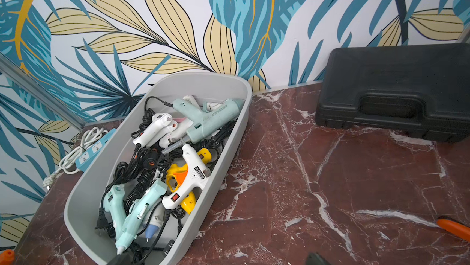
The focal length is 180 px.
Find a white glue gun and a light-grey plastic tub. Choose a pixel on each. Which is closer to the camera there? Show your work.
White glue gun: pixel (163, 125), depth ≈ 46.0 cm
Light-grey plastic tub: pixel (214, 87), depth ≈ 52.1 cm
Depths: 46.0 < 52.1
Answer: white glue gun
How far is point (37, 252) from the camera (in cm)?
49.4
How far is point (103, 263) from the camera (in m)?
0.316
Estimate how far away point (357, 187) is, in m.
0.341
